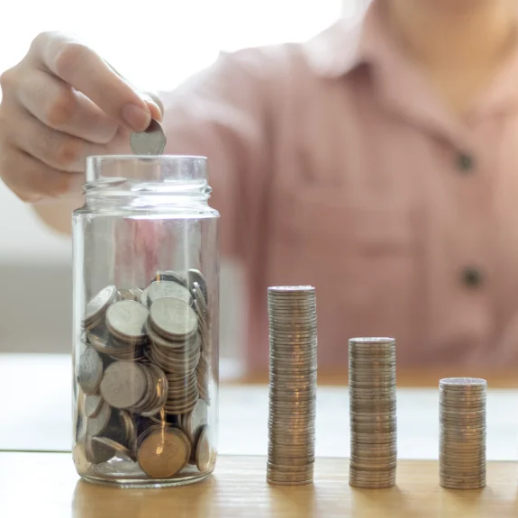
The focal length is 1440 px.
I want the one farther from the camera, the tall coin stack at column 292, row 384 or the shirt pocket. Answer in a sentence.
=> Out of the tall coin stack at column 292, row 384 and the shirt pocket, the one further from the camera is the shirt pocket.
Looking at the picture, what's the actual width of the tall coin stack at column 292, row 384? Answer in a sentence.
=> The width of the tall coin stack at column 292, row 384 is 1.9 cm.
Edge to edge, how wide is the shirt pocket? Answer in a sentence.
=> A gripper closing on the shirt pocket needs an opening of about 11.6 cm.
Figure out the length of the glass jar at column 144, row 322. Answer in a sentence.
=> End to end, the glass jar at column 144, row 322 spans about 13.4 cm.
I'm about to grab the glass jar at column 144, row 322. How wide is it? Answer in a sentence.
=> The glass jar at column 144, row 322 is approximately 5.8 cm in width.
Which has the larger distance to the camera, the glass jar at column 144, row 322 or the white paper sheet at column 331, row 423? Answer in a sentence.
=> Comparing the white paper sheet at column 331, row 423 and the glass jar at column 144, row 322, the more distant object is the white paper sheet.
